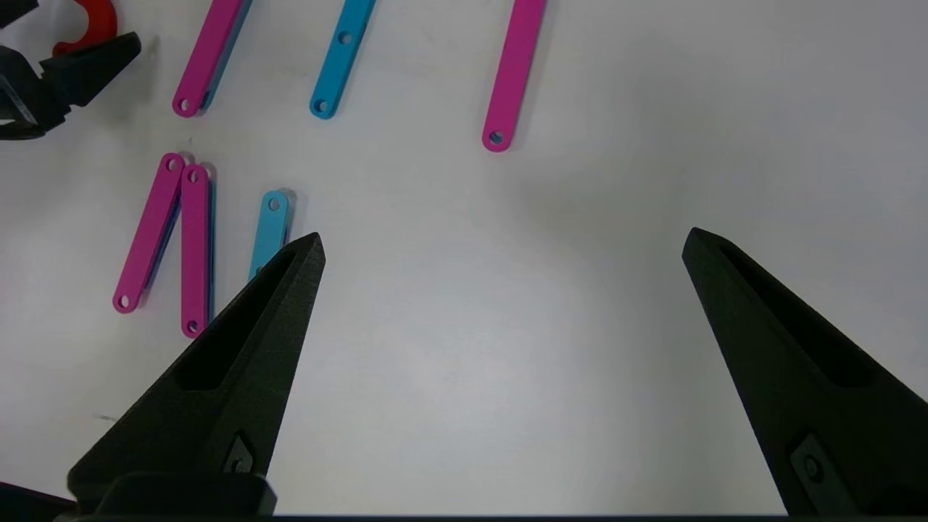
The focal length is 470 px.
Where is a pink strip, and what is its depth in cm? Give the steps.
Position in the image: (165, 187)
Opposite edges: (123, 312), (178, 154)
Size in pixels = √((178 - 123)² + (312 - 154)²) = 167 px
Physical size ≈ 12.9 cm
Depth = focal length · physical size / size in pixels = 470 · 12.9 / 167 = 36.3 cm
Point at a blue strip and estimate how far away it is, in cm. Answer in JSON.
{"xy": [327, 107], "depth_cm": 33.3}
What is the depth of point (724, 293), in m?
0.108
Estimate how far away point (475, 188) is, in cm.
32.4
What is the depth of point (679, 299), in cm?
30.3
